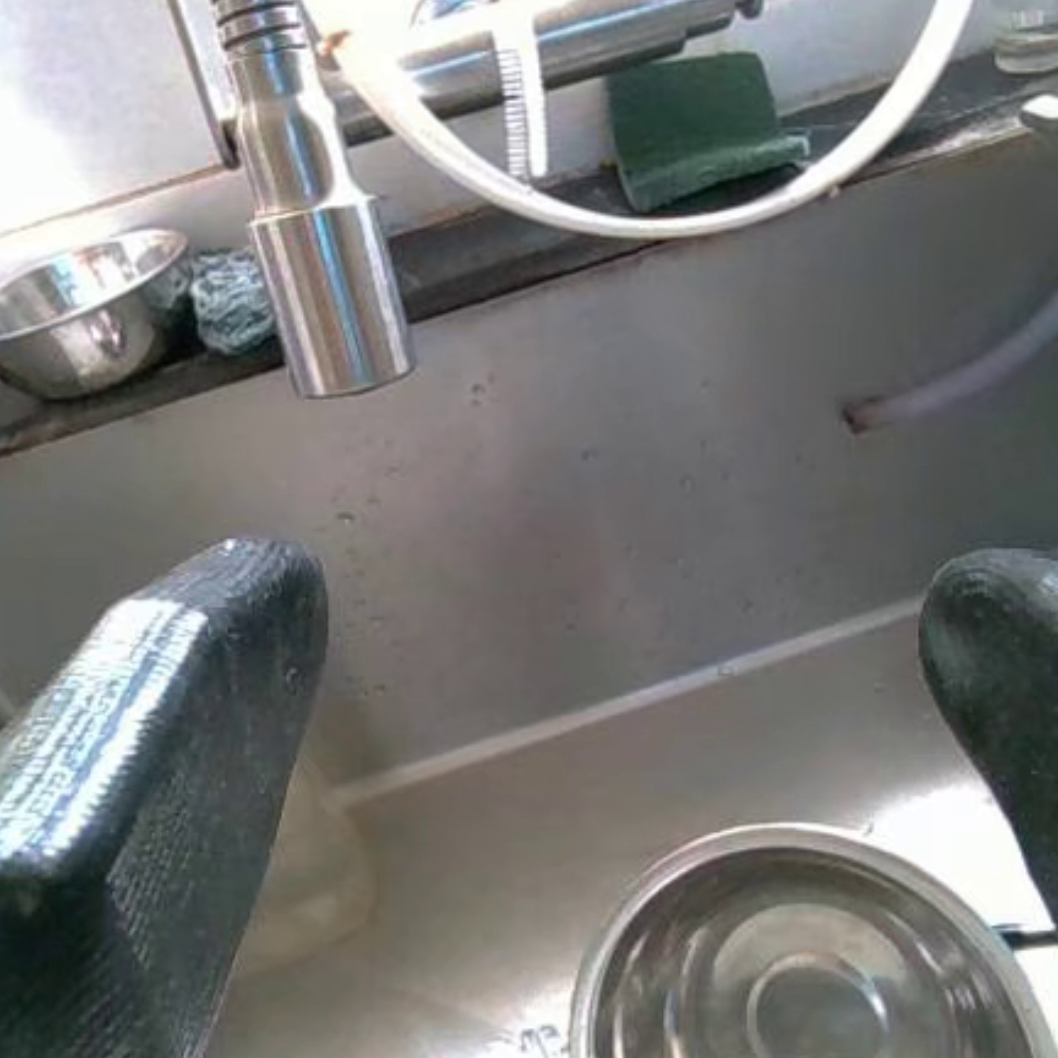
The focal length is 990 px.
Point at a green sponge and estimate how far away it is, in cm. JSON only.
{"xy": [701, 126], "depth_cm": 35.9}
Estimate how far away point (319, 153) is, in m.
0.168
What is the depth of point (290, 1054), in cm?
36.8
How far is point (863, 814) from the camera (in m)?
0.394
